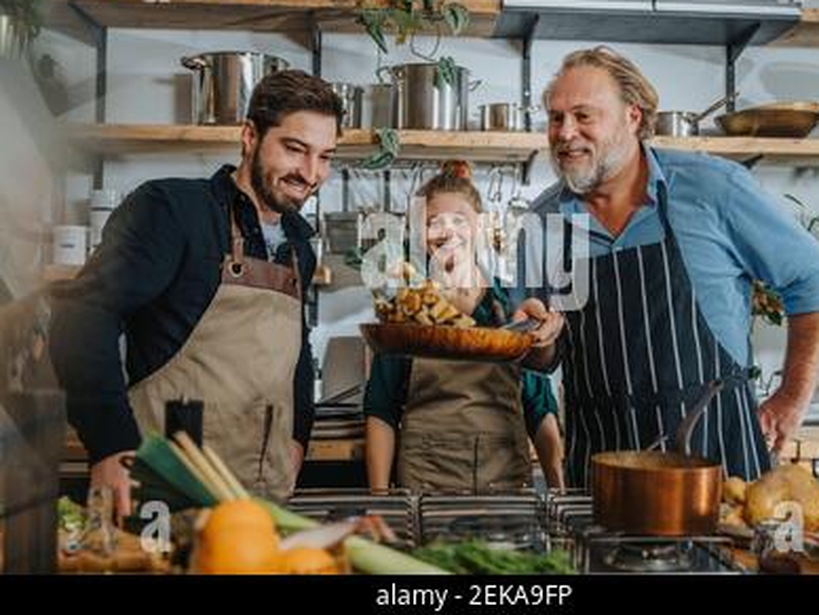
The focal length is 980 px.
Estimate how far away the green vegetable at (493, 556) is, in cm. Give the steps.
Opposite edges: (414, 555), (568, 558)
Real size: about 14.9 cm
Apparent size = sqrt((568 - 414)^2 + (558 - 555)^2) = 154 px
Distance = focal length * real size / apparent size = 980 * 14.9 / 154 = 94.8 cm
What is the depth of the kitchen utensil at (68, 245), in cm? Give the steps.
Opposite edges: (70, 224), (70, 266)
Real size: about 11.2 cm
Apparent size = 266 - 224 = 42 px
Distance = focal length * real size / apparent size = 980 * 11.2 / 42 = 261.3 cm
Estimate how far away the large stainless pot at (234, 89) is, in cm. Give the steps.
Opposite edges: (181, 66), (288, 66)
Real size: about 29.4 cm
Apparent size = 288 - 181 = 107 px
Distance = focal length * real size / apparent size = 980 * 29.4 / 107 = 269.3 cm
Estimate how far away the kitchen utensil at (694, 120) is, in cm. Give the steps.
Opposite edges: (656, 117), (737, 97)
Real size: about 24.0 cm
Apparent size = sqrt((737 - 656)^2 + (117 - 97)^2) = 83 px
Distance = focal length * real size / apparent size = 980 * 24.0 / 83 = 283.4 cm
